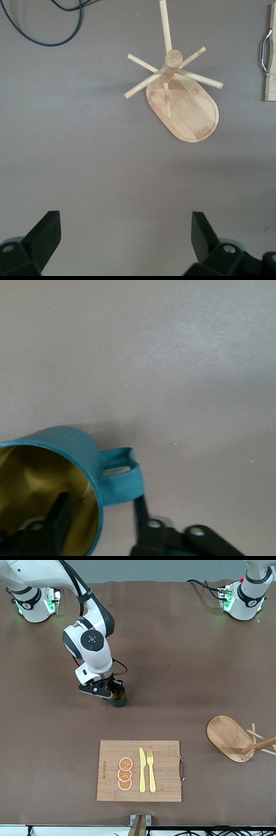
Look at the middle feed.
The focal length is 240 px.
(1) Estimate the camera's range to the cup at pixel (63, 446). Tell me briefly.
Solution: Estimated at 128 millimetres.
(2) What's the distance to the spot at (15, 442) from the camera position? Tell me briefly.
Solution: Approximately 122 millimetres.
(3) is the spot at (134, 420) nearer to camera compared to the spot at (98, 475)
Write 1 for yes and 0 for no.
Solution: 0
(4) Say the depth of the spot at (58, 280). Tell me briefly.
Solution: Maybe 197 millimetres.
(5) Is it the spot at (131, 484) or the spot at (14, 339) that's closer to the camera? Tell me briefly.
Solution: I'd say the spot at (131, 484).
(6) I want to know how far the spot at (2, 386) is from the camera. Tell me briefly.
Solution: The depth is 199 millimetres.
